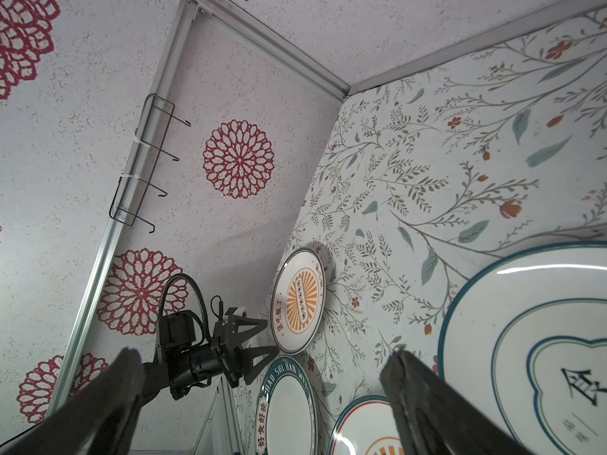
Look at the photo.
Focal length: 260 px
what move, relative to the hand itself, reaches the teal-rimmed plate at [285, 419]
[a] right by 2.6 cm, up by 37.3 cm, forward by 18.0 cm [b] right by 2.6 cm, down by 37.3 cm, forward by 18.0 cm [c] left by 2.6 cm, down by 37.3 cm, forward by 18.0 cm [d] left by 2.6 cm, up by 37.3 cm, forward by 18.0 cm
[b]
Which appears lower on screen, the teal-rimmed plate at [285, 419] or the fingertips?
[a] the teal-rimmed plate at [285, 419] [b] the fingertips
[a]
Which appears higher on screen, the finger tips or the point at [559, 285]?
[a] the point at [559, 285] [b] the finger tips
[a]
